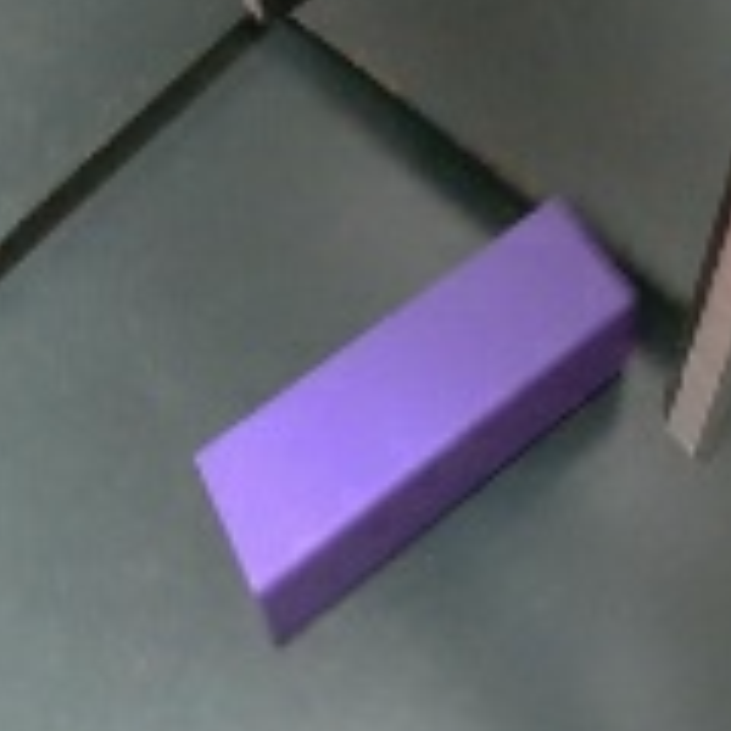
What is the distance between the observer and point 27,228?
28.0cm

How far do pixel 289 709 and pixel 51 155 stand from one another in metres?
0.141

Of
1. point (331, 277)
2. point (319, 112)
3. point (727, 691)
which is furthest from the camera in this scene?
point (319, 112)

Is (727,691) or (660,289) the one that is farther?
(660,289)

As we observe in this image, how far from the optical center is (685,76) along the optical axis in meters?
0.228

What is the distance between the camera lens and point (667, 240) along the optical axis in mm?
231

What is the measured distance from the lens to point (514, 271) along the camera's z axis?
22.7 centimetres

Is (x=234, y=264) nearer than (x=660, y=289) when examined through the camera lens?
No

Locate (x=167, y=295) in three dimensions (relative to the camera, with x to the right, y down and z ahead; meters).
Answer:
(-0.053, -0.014, 0.263)

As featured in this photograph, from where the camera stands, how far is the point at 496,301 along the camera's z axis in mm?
224

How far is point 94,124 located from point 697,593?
190mm

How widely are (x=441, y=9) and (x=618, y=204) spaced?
0.068m

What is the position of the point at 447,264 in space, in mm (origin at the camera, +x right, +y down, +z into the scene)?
(23, -20, 257)

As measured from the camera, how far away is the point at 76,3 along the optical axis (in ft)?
0.907

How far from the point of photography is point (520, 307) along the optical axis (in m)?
0.222

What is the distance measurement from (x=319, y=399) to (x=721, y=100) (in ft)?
0.359

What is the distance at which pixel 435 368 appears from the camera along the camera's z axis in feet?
0.710

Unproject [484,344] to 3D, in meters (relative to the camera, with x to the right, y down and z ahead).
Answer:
(0.027, -0.004, 0.218)

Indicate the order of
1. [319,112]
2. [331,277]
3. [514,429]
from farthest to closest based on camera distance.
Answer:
[319,112]
[331,277]
[514,429]

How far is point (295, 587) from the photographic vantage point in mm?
202

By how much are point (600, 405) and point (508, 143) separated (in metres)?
0.060

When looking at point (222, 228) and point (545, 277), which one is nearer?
point (545, 277)
